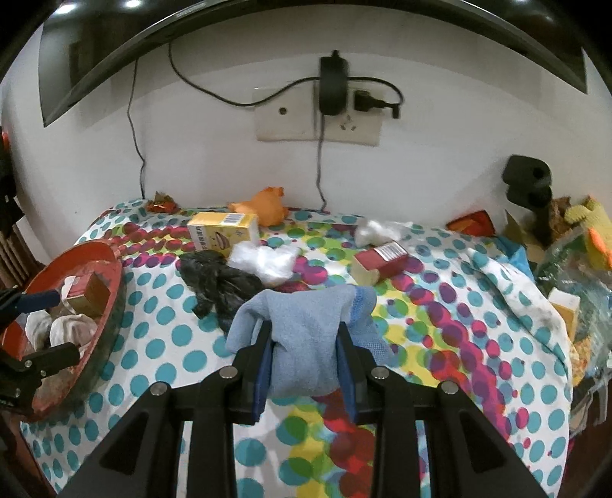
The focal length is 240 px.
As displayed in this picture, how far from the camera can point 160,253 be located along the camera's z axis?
305mm

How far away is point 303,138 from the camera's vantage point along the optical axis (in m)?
0.288

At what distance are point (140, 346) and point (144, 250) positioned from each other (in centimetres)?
18.0

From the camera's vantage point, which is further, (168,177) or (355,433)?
(168,177)

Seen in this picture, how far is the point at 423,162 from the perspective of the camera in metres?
0.275

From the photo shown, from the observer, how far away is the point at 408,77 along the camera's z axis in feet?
0.658

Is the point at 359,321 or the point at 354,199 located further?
the point at 354,199

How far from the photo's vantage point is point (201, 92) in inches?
10.17

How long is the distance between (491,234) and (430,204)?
13.3 cm

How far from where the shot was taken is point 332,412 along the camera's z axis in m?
0.155

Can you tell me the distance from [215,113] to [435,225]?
387 mm

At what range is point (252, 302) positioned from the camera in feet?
0.393

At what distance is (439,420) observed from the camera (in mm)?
53

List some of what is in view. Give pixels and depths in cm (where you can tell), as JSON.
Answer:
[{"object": "bundled sock", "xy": [306, 337], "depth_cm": 10.3}, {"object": "red tray", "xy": [111, 264], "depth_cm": 28.9}, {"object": "red box", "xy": [86, 293]}, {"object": "polka-dot cloth", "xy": [161, 318], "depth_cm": 22.2}]

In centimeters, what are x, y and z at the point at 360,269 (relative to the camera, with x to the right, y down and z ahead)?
(6.1, 0.5, 24.0)

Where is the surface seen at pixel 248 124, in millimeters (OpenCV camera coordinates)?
(-77, -201, 290)

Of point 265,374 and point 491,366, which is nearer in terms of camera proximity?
point 265,374

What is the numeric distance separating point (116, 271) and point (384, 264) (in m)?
0.315
